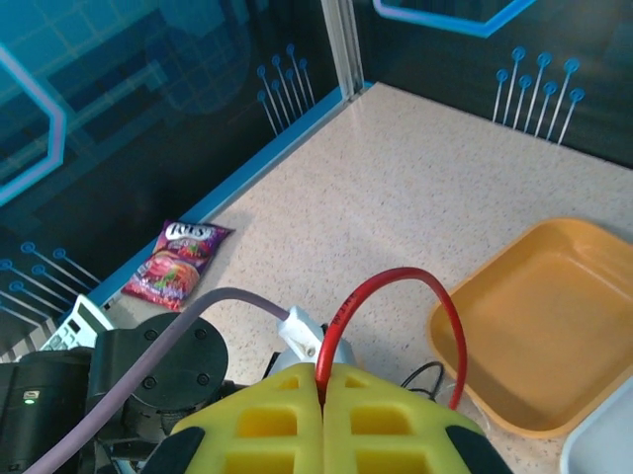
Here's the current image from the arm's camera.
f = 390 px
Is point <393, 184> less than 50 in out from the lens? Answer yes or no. yes
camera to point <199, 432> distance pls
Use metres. 0.063
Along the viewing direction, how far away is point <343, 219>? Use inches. 24.0
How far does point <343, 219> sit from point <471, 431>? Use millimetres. 553
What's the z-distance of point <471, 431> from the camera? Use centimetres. 6.2
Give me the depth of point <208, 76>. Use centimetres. 61.9
